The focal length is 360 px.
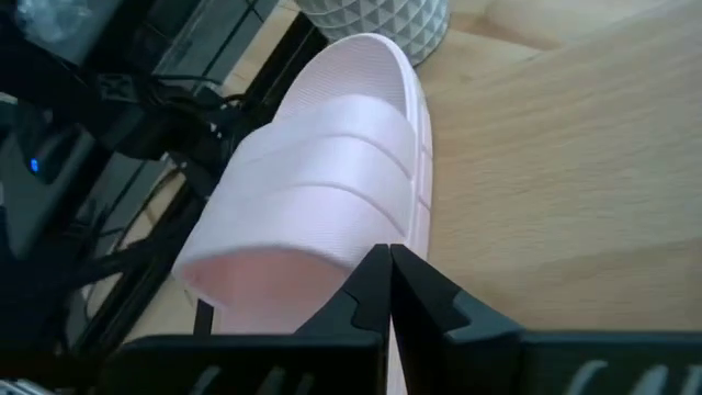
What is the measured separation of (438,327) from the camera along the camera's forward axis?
6.2cm

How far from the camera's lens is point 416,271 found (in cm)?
8.5

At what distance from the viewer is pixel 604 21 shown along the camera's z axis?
303 millimetres

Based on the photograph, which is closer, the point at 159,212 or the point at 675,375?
the point at 675,375

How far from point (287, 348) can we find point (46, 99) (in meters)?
0.412

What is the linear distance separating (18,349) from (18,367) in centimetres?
2.1

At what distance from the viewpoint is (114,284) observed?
0.535m

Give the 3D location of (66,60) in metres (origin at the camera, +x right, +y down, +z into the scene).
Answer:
(-0.266, -0.125, 0.322)

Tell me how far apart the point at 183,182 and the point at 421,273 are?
520mm

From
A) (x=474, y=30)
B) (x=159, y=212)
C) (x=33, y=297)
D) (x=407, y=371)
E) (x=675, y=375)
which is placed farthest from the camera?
(x=159, y=212)

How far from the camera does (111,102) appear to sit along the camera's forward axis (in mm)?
353

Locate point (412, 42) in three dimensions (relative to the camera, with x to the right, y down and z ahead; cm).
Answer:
(5.7, -16.3, 37.2)

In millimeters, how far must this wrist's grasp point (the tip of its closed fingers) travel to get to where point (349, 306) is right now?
44

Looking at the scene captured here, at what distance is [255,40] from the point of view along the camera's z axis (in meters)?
0.600

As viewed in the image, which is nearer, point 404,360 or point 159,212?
point 404,360

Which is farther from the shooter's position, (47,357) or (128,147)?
(47,357)

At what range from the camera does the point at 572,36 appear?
31.3 cm

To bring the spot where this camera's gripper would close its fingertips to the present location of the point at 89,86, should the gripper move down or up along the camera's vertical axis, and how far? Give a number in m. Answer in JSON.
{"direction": "up", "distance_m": 0.125}

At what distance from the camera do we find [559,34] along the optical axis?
32.0 cm

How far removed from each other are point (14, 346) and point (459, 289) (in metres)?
0.611

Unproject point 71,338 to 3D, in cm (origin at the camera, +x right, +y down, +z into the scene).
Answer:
(-41.7, 20.4, 51.5)

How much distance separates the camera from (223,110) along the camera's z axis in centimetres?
46.4

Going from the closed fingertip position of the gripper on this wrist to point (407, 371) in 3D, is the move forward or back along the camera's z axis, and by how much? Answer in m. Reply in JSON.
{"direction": "back", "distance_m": 0.025}

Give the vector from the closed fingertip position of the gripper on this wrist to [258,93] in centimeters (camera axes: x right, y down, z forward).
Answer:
(-15.3, -16.7, 39.9)

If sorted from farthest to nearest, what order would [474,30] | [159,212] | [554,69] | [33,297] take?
[159,212] → [33,297] → [474,30] → [554,69]

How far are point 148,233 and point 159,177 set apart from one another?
121 millimetres

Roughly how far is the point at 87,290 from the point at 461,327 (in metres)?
0.709
